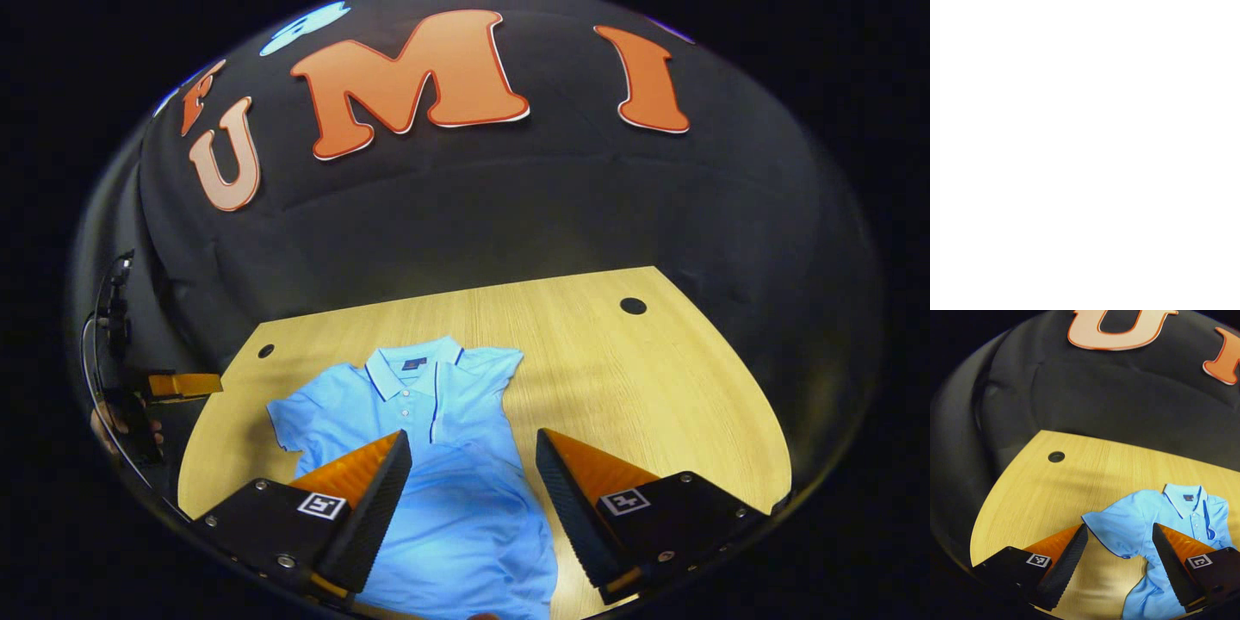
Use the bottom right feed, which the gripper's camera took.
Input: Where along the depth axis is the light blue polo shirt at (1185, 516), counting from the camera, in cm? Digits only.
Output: 26.8
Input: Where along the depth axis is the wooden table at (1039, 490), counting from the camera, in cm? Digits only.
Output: 34.9
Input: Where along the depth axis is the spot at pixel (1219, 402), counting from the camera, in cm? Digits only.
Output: 21.4
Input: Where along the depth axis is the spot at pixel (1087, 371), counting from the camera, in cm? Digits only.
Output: 31.1
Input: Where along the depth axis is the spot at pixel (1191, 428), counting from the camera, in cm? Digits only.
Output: 33.3
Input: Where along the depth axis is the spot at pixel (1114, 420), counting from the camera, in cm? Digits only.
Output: 42.1
